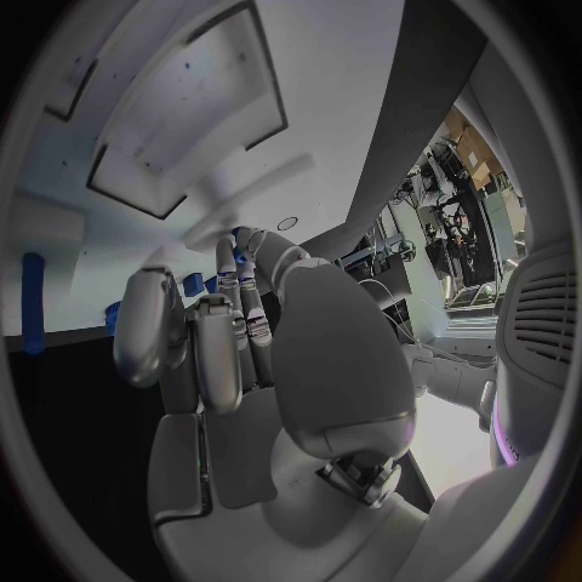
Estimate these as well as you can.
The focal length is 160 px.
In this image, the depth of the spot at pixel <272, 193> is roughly 0.11 m.
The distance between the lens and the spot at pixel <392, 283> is 1.35 m.
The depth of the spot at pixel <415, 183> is 1.91 m.
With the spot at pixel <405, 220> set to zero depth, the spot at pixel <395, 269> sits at -1.24 m.
